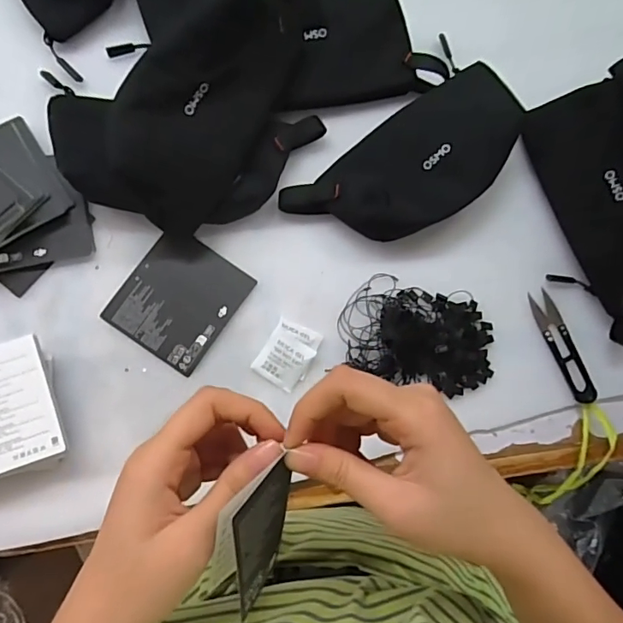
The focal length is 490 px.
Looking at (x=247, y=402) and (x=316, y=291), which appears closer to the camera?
(x=247, y=402)

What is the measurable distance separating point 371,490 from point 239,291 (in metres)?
0.229

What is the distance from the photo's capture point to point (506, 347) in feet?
1.391

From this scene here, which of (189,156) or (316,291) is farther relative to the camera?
(316,291)

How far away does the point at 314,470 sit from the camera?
0.231 m

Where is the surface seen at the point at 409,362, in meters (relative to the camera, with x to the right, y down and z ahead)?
(0.083, 0.043, 0.412)

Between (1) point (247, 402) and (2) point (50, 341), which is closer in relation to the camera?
(1) point (247, 402)

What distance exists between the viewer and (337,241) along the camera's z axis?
0.430 metres

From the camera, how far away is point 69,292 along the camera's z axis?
1.322 feet

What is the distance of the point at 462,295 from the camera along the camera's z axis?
0.424 m

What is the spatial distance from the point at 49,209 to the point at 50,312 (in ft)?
0.277

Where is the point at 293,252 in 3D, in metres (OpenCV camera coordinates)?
(-0.015, -0.051, 0.423)

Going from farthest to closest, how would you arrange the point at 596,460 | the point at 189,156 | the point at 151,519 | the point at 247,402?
the point at 596,460, the point at 189,156, the point at 247,402, the point at 151,519

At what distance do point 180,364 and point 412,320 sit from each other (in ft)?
0.643

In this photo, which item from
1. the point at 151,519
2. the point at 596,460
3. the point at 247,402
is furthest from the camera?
the point at 596,460

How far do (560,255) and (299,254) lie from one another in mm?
234

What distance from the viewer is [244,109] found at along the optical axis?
386 millimetres

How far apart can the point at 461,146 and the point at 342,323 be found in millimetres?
179

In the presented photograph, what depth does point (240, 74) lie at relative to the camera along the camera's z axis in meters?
0.377

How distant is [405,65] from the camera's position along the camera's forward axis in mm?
435

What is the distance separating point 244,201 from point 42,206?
161 mm

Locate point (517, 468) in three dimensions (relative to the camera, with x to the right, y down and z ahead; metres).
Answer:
(0.179, 0.137, 0.422)

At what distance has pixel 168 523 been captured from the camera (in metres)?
0.217
